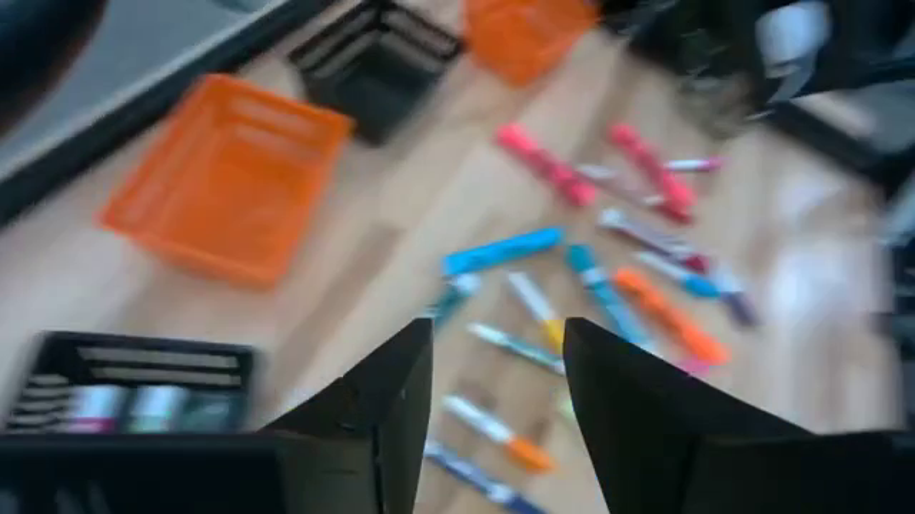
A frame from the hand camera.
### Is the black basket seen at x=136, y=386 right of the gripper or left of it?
Left.

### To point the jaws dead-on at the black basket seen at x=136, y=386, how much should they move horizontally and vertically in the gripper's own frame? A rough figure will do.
Left: 21 cm / down: 11 cm.

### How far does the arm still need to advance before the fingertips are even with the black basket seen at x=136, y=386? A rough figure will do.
14 cm.

